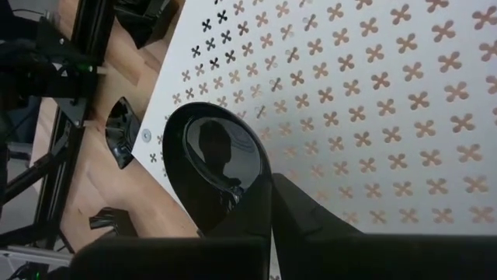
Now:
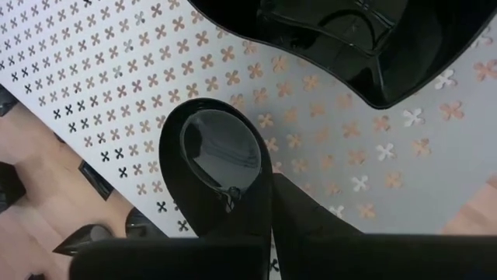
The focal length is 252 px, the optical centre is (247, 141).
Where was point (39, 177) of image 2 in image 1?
[152, 227]
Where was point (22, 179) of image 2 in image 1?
[135, 224]
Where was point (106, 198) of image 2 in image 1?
hidden
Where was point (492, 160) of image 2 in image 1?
out of view
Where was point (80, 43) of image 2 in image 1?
hidden
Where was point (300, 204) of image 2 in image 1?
on the gripper
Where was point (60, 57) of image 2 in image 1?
hidden
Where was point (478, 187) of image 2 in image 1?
out of view
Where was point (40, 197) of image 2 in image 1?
hidden
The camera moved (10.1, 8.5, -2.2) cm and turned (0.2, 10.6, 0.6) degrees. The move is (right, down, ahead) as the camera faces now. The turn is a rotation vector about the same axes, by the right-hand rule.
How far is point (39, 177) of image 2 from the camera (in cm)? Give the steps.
In image 1: (152, 227)
Lens distortion: small
Without the rotation = (152, 227) rotated by (-0.2, -10.6, -0.6) degrees = (95, 237)
Parallax in y = 237 - 177 = 60 px
Pixels from centre = 237 - 141 = 96 px
Depth = (focal length * move down - pixels from centre * move ahead) / parallax = (252 * 8.5 - 96 * (-2.2)) / 60 = (2142 - (-211.2)) / 60 = 2353.2 / 60 = 39.2 cm
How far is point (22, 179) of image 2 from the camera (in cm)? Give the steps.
In image 1: (135, 224)
Lens distortion: small
Without the rotation = (135, 224) rotated by (-0.2, -10.6, -0.6) degrees = (74, 236)
Parallax in y = 236 - 179 = 57 px
Pixels from centre = 236 - 141 = 95 px
Depth = (focal length * move down - pixels from centre * move ahead) / parallax = (252 * 8.5 - 95 * (-2.2)) / 57 = (2142 - (-209)) / 57 = 2351 / 57 = 41.2 cm
